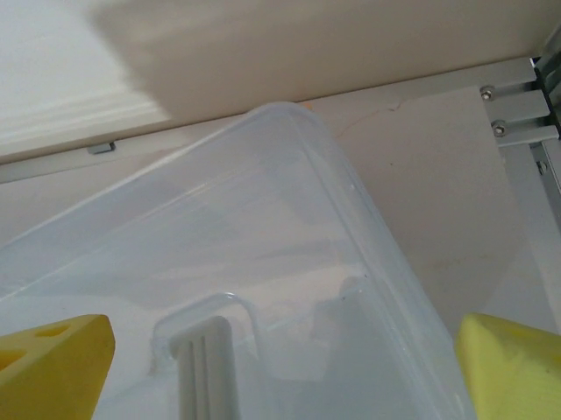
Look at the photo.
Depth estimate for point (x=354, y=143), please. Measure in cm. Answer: 24.7
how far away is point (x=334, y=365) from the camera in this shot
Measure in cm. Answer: 20.9
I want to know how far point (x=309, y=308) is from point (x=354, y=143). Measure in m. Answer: 0.120
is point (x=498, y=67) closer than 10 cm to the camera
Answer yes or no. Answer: No
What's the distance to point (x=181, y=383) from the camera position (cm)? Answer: 22.3
